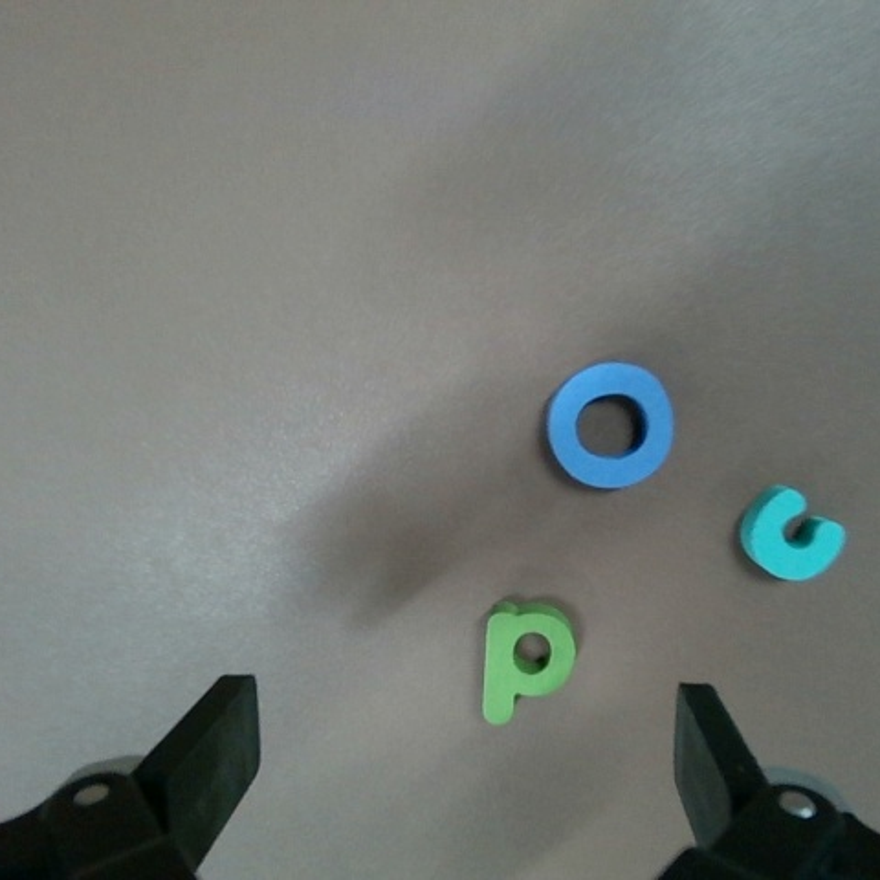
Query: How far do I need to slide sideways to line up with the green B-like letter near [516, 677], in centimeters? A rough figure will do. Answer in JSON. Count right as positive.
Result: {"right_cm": 1}
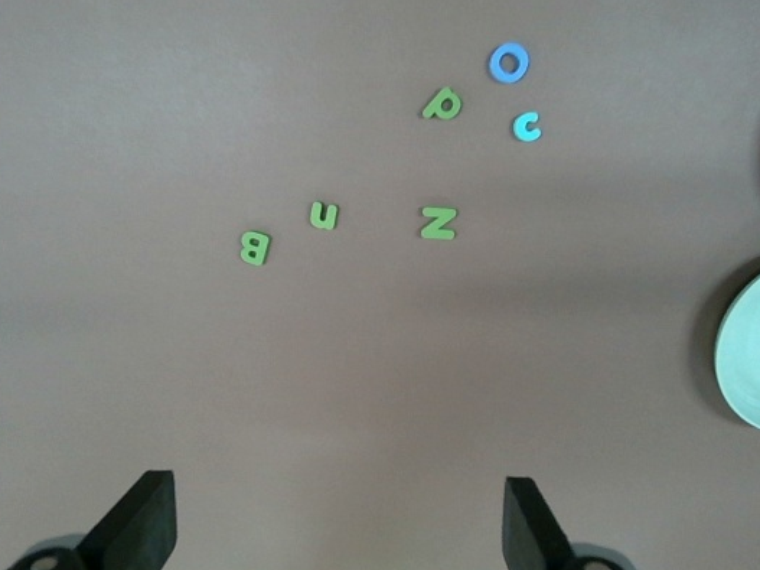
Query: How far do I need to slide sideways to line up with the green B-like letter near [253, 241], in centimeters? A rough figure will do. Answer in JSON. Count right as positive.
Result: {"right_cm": -11}
